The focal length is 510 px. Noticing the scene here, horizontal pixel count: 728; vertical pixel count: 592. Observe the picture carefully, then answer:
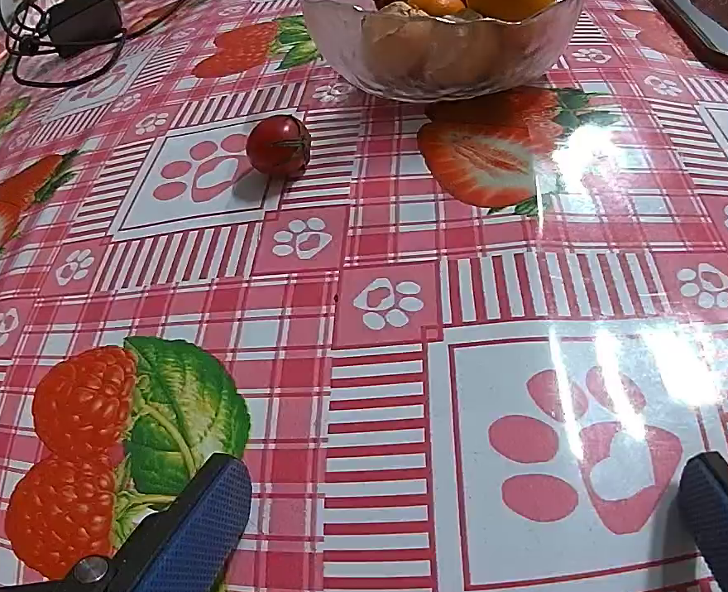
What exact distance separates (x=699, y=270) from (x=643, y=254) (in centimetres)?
1.9

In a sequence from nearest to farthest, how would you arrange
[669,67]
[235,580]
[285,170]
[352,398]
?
[235,580] < [352,398] < [285,170] < [669,67]

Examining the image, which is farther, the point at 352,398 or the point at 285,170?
the point at 285,170

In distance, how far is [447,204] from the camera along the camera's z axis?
0.163m

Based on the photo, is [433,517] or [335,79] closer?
[433,517]

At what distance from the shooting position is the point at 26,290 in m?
0.176

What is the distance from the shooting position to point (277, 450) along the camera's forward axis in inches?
4.76

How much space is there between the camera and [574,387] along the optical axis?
11.6 cm

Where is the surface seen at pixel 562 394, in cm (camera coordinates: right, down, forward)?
(4.8, 2.4, 11.6)

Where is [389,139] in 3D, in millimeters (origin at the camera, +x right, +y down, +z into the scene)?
(8, -60, 190)

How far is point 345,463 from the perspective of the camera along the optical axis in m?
0.116

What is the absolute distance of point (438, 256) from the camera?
0.492 ft

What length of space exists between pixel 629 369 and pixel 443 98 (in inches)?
5.13

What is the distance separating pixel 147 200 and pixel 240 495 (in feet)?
0.442

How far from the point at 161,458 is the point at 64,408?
45mm

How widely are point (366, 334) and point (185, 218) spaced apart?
0.090m

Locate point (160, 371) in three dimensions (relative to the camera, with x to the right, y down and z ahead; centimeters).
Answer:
(-6.1, 2.1, 14.2)

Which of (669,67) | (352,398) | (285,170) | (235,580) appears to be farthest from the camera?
(669,67)

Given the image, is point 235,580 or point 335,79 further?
point 335,79

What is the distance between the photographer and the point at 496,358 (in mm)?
125

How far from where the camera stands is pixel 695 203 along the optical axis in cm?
14.8

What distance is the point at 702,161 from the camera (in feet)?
0.528

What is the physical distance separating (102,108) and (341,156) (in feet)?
0.593
